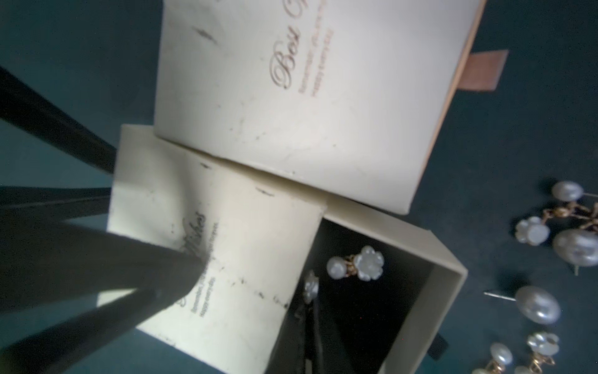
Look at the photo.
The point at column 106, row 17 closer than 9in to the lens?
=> Yes
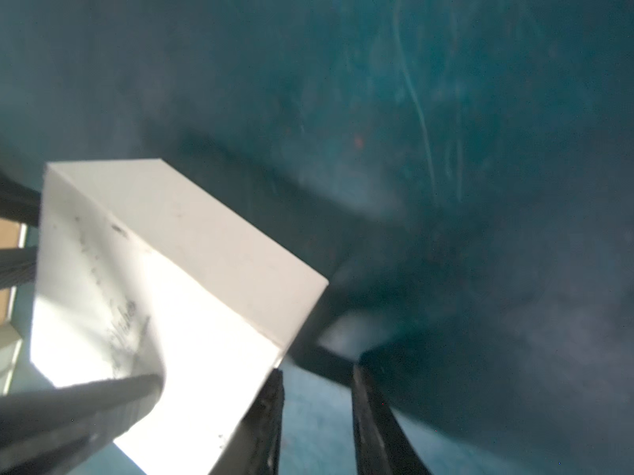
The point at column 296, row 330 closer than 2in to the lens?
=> No
